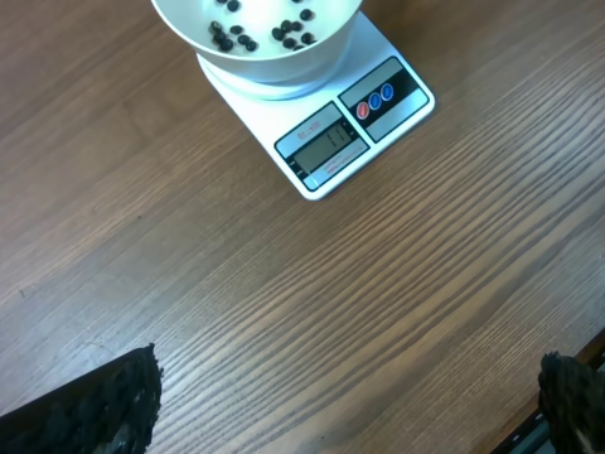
In the tool frame, what's the up-or-down component of the offset to the white bowl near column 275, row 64 from the tool axis?
It's 4.9 centimeters up.

pointing line of jaws within 5 centimeters of the white scale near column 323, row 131
True or false?
True.

Which way should the end effector shift to line up with the white bowl, left or right?
Left, as far as I can tell.

